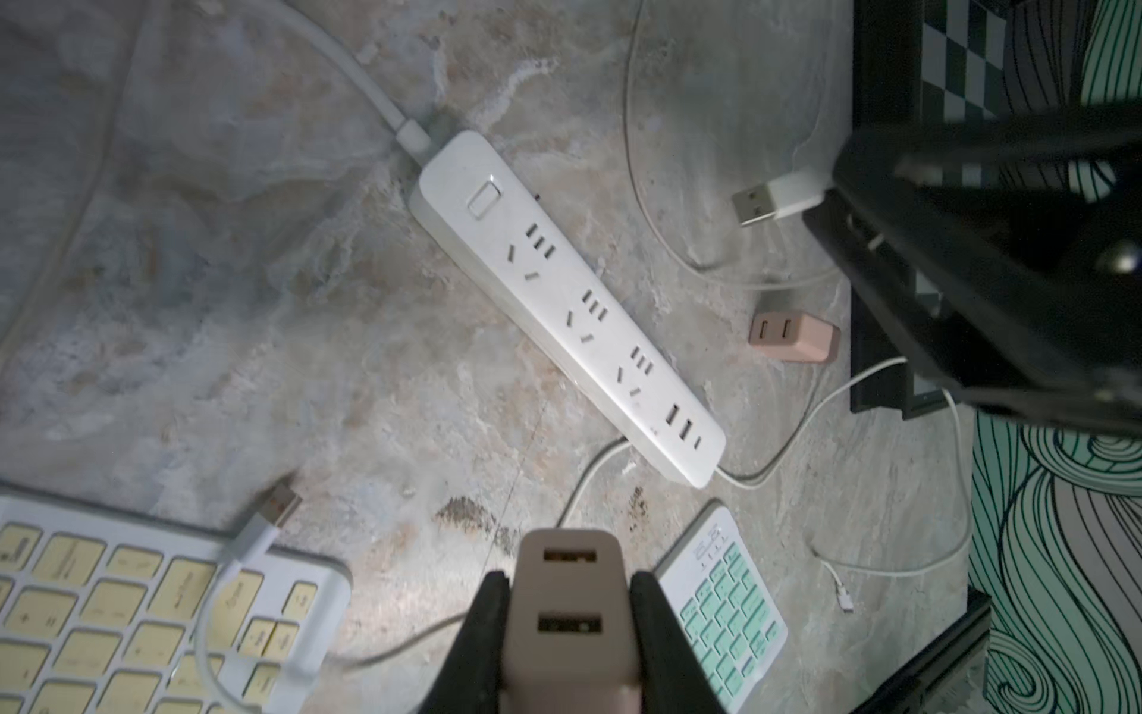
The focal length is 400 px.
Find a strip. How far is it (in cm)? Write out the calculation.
Position in the image: (569, 308)
Edge pixels: (455, 263), (535, 196)
Span in pixels = sqrt((535 - 455)**2 + (263 - 196)**2) = 104 px
Real span ~ 4.9 cm
Distance = focal length * real span / span in pixels = 400 * 4.9 / 104 = 18.8 cm
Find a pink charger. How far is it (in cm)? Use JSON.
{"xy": [569, 650], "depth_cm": 6.8}
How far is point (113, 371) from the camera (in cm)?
14.6
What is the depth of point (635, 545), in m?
0.260
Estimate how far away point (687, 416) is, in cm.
23.7
